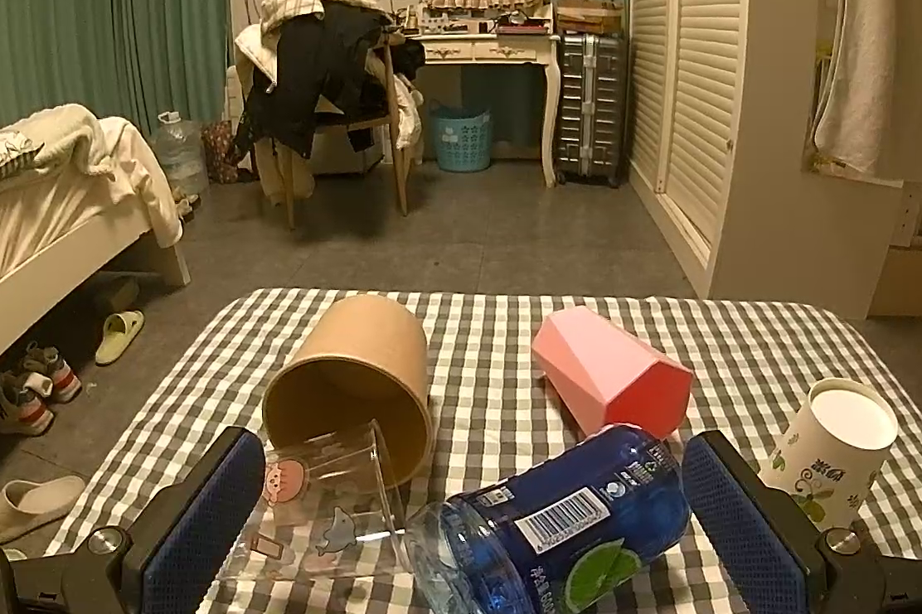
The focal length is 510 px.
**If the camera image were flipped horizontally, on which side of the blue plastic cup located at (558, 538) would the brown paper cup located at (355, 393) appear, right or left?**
right

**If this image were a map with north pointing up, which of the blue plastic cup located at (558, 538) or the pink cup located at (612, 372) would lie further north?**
the pink cup

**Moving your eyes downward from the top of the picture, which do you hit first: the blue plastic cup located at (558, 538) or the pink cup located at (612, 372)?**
the pink cup

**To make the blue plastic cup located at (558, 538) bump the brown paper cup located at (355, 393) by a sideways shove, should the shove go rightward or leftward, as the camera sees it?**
leftward

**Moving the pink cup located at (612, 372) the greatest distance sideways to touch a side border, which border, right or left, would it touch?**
left

